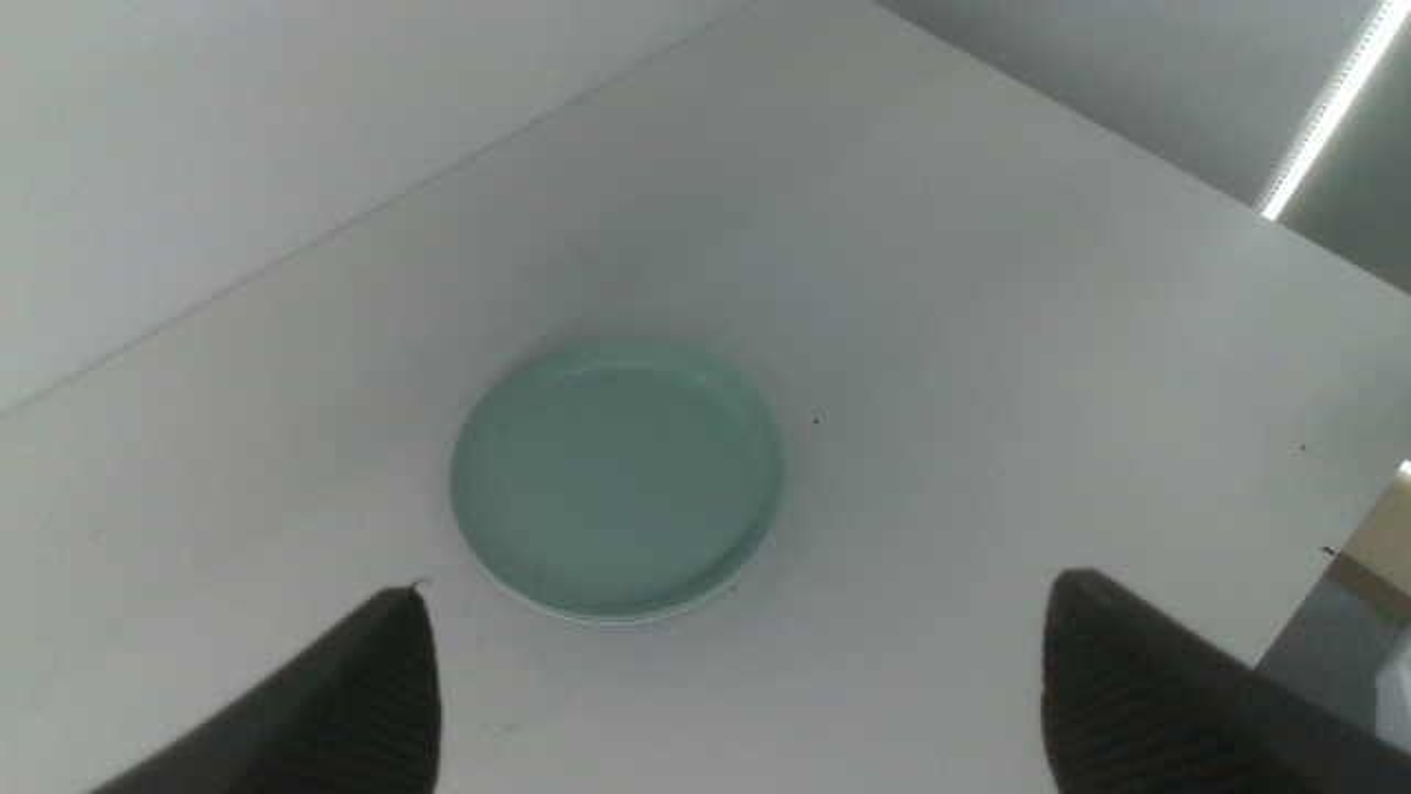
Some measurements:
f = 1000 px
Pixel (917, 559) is 0.0 inches above the work surface.
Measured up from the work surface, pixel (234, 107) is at 4.5 inches.
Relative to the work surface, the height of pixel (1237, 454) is 0.0 inches.
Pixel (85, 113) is 5.9 inches above the work surface.
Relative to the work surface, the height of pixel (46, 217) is 4.1 inches.
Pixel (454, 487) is 0.7 inches above the work surface.
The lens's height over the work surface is 19.5 inches.
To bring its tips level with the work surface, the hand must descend 15.0 inches.
